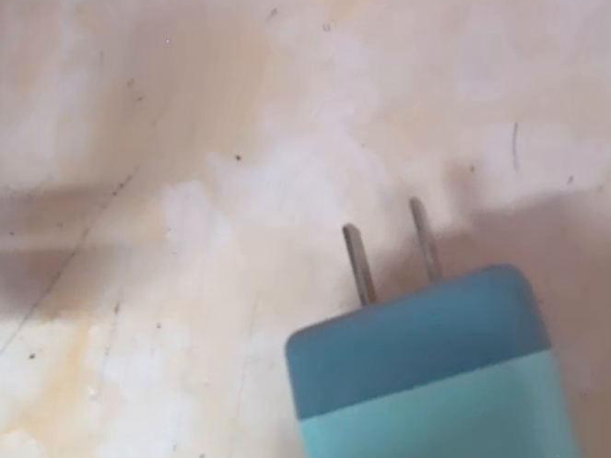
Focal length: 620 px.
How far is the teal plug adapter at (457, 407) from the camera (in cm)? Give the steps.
Real size ≈ 4.0 cm
Opposite edges: (304, 448), (560, 381)
Size in pixels = √((560 - 304)² + (448 - 381)²) = 265 px
Distance from the camera = focal length × real size / size in pixels = 620 × 4.0 / 265 = 9.4 cm
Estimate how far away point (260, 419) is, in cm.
13.4
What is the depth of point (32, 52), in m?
0.167
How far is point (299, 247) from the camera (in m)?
0.133
